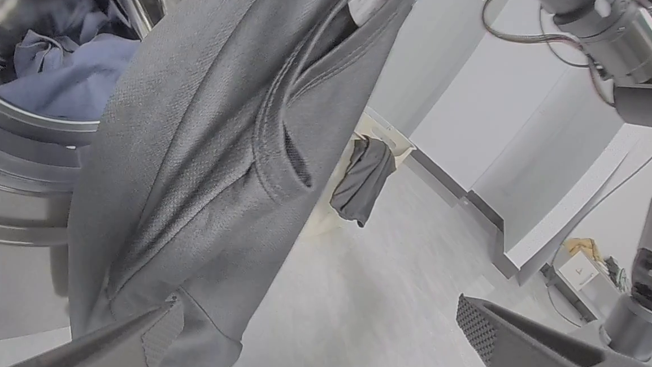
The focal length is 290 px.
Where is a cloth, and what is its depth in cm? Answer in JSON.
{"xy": [372, 164], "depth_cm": 66.1}
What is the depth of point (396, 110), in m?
2.21
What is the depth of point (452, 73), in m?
2.18
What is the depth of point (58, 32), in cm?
34.7
